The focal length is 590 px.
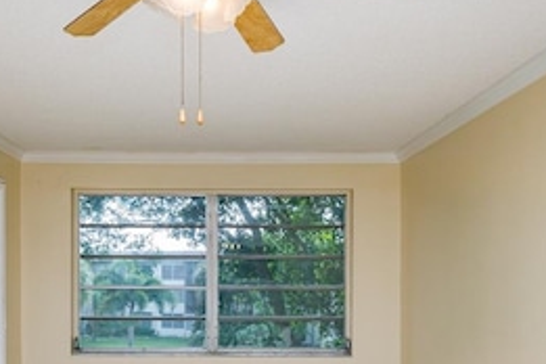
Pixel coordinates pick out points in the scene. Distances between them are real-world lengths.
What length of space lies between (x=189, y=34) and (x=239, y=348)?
3.48 m

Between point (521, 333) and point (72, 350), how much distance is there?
3933 mm

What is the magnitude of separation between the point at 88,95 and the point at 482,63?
2324 millimetres

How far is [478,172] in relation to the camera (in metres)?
4.11

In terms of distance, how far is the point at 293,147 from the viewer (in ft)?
17.7

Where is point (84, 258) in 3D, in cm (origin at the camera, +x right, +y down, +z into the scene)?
(-185, 76, 555)

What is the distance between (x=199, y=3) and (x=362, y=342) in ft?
14.4

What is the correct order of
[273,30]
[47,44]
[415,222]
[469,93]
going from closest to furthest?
[273,30] → [47,44] → [469,93] → [415,222]

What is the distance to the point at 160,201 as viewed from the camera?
5.72 m

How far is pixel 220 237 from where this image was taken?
18.7 feet

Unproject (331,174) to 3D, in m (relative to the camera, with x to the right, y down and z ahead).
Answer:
(0.54, -0.03, 5.77)

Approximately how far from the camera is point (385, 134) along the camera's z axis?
503 centimetres

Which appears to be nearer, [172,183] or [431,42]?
[431,42]

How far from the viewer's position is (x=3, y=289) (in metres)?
4.79

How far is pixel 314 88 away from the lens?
12.5 ft

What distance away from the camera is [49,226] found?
546 cm

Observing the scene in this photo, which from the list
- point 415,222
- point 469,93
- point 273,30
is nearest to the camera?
point 273,30

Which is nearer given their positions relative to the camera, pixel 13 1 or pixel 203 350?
pixel 13 1

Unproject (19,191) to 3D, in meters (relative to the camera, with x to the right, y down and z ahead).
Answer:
(-2.41, 0.10, 5.42)

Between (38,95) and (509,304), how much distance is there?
3.17m

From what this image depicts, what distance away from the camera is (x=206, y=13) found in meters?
1.89

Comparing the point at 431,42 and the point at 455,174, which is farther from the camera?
the point at 455,174

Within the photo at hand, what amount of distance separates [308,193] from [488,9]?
3189 millimetres
